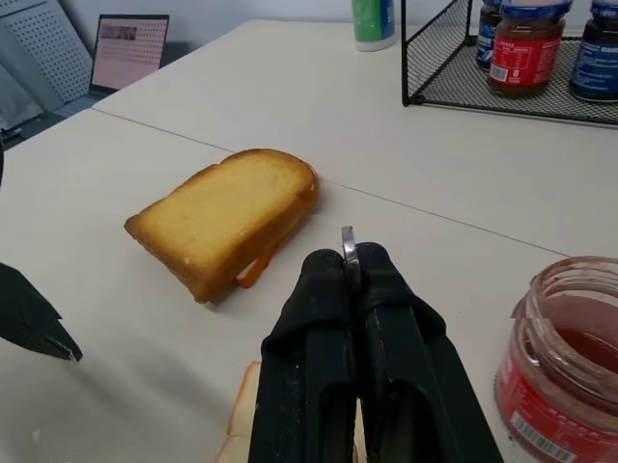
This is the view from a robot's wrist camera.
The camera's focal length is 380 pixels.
How far does point <599, 420> lie from the point of view of this shot? Roughly is fine. Answer in a sentence.
It's roughly 13 cm from the lens.
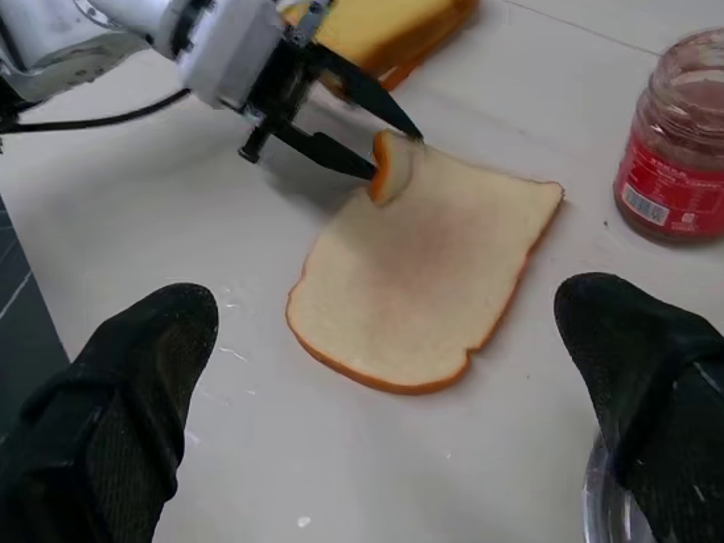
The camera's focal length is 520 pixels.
How far does point <171, 160> lie from the point of view of this shot? Roughly is fine. Answer in a sentence.
It's roughly 35 cm from the lens.
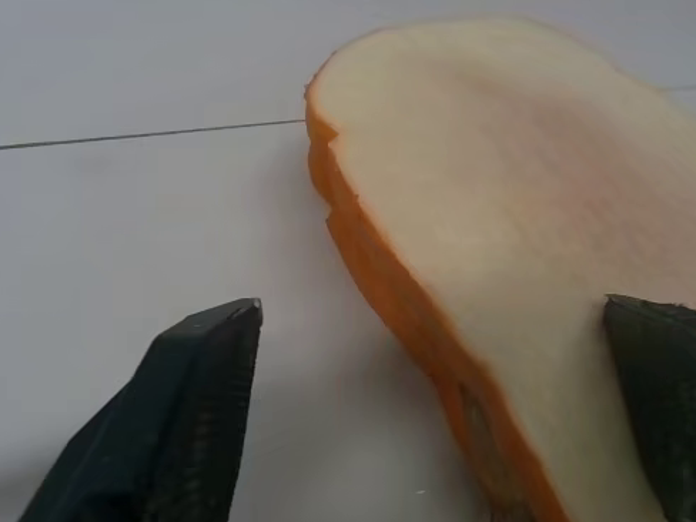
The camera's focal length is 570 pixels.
How far does point <551, 147> lie from the point of view of this shot? Roughly is fine. Answer in a sentence.
It's roughly 13 cm from the lens.
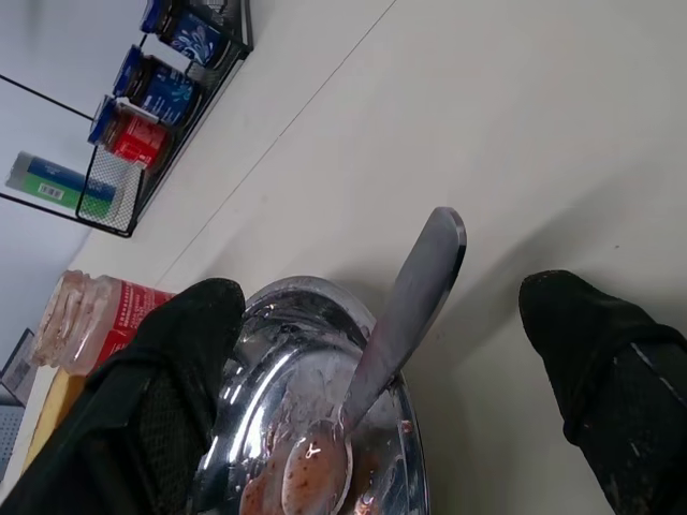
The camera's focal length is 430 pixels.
How far does point <456, 354> lie from the point of view of this shot? Roughly is fine. Answer in a sentence.
It's roughly 12 cm from the lens.
